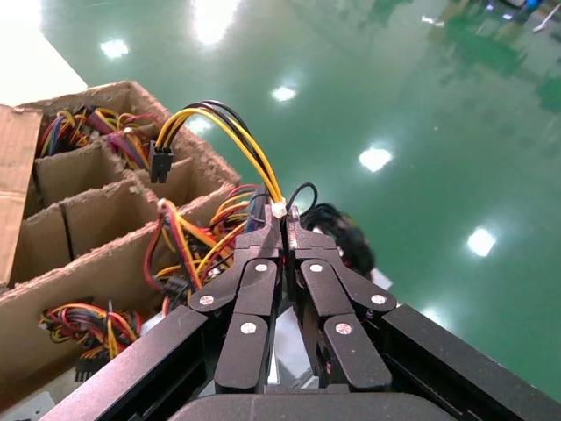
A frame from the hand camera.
Of the two, the point at <64, 178> and the point at <109, 297>, which one is farther back?
That would be the point at <64, 178>.
Of the two, the point at <41, 233> and the point at <5, 328>, which one is farther back?
That would be the point at <41, 233>.
Of the two, the point at <96, 93> and the point at <110, 189>, which one is farther back?
That would be the point at <96, 93>.
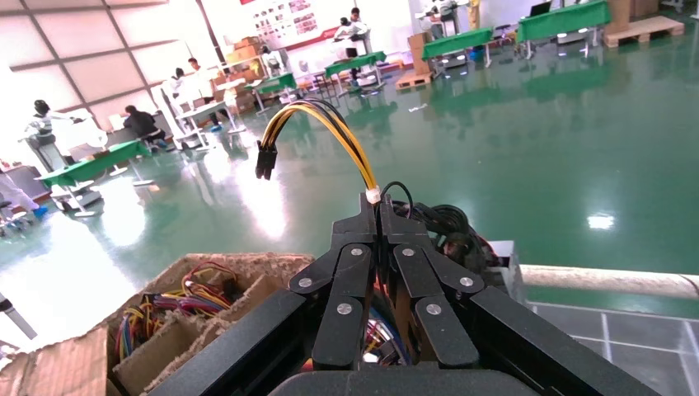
Of the two, the point at <635, 358> and the point at <580, 232>, which one is farther back?
That would be the point at <580, 232>.
Of the two, the point at <507, 244> and the point at <551, 190>, which one is farther back?
That would be the point at <551, 190>.
Of the two, the point at <640, 209> and the point at <658, 325>, which one is farther back?
That would be the point at <640, 209>.
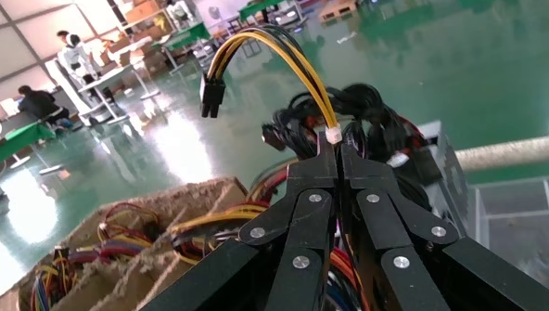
Of the two, the point at <166, 276> and the point at <85, 274>, which one is farther back?
That would be the point at <85, 274>.
Of the two, the point at <88, 118> and the point at <171, 272>, which one is farther back?
That would be the point at <88, 118>.
Of the two, the point at <143, 228> and the point at <540, 187>, which one is farther back?
That would be the point at <143, 228>.
